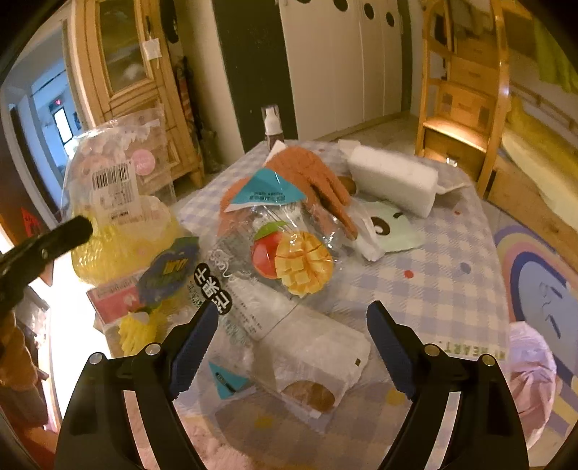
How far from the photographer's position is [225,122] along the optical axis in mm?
1052

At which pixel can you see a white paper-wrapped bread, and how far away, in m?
[314, 365], 0.145 m

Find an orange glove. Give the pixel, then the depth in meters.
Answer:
[318, 177], 0.181 meters

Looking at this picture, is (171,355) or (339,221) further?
(339,221)

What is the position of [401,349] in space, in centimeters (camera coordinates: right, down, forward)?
(4.2, 3.9, 7.1)

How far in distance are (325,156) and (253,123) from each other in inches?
33.81

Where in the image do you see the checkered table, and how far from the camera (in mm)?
(433, 260), 193 mm

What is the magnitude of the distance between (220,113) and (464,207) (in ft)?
3.974

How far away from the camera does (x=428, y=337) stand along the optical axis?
0.143m

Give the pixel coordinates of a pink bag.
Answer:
[531,369]

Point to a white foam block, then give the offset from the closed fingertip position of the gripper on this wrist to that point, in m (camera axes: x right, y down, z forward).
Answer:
(390,181), offset (0.103, -0.105, 0.084)

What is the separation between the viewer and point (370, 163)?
0.718 feet

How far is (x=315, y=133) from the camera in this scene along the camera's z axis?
135.8 centimetres

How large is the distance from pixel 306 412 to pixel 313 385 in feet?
0.070

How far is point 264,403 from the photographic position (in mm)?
127

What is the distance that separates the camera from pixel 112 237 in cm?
11.4

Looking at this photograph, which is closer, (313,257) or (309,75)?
(313,257)

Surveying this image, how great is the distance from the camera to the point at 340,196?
0.655 ft

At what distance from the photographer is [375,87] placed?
1461mm

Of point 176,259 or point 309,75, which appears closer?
point 176,259

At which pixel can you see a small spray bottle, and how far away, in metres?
(270,127), 0.371 metres

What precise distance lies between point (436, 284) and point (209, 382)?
8.35 inches

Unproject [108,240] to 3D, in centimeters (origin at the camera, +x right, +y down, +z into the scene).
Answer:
(-12.3, -0.4, 11.2)
